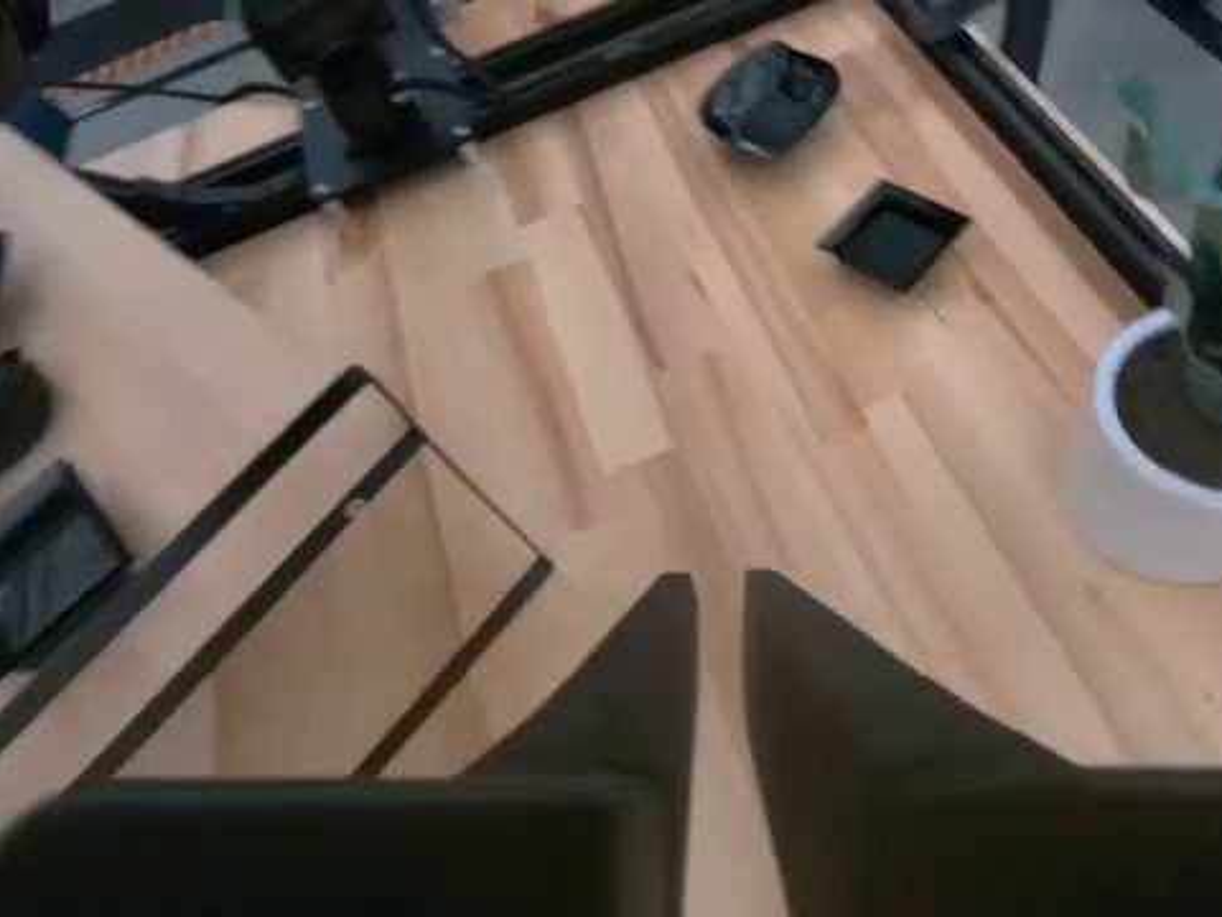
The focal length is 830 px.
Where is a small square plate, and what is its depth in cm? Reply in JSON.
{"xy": [899, 227], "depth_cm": 47.2}
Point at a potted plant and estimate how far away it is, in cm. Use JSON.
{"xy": [1177, 447], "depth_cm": 31.0}
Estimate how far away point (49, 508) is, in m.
0.29
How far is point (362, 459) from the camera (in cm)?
29.0
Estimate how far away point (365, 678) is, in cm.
41.3
